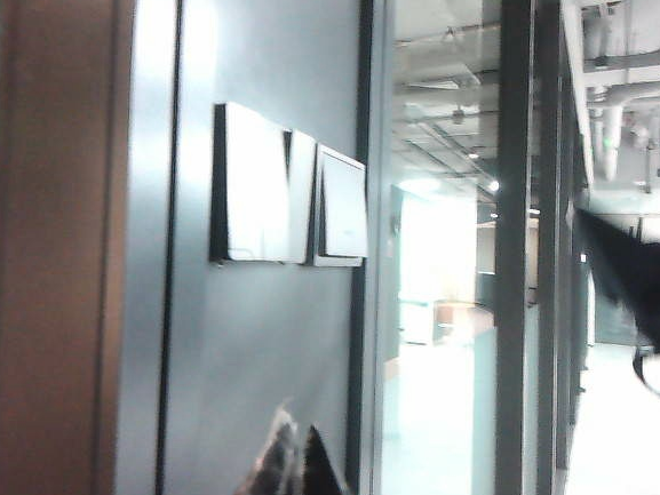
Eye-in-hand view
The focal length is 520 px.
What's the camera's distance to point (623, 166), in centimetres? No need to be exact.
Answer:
364 cm
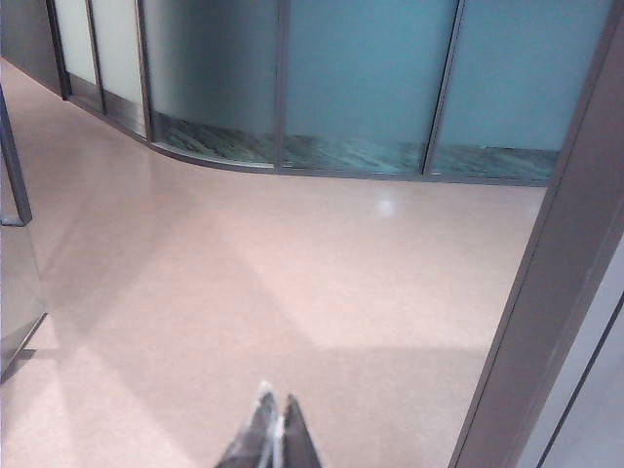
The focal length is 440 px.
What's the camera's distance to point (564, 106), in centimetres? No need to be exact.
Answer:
263 cm
